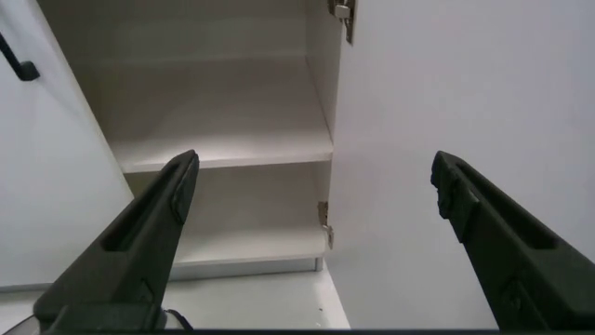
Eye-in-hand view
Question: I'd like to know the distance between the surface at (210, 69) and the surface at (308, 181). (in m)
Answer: 0.388 metres.

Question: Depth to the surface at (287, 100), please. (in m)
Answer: 0.646 metres.

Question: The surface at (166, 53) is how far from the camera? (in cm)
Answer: 81.4 centimetres.

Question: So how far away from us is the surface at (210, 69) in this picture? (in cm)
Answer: 78.0 centimetres.

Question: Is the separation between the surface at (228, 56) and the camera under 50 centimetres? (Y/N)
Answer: N.

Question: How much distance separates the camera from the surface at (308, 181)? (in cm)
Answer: 82.5 centimetres.

